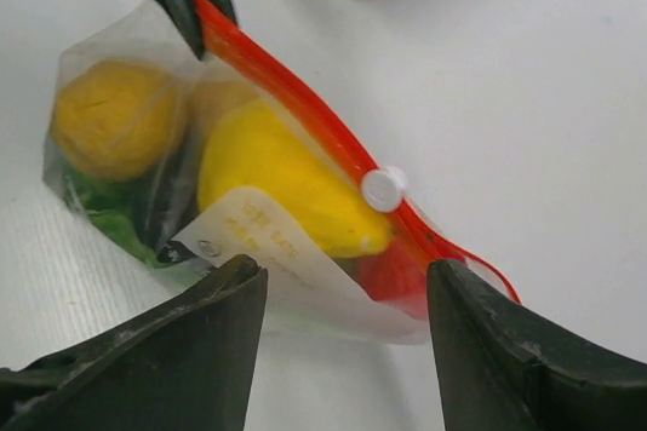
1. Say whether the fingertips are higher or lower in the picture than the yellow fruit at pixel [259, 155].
In the picture, the fingertips appear lower than the yellow fruit at pixel [259, 155].
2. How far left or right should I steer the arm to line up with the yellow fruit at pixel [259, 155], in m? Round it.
Around 0.03 metres left.
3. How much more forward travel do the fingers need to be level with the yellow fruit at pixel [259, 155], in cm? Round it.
Looks like 6 centimetres.
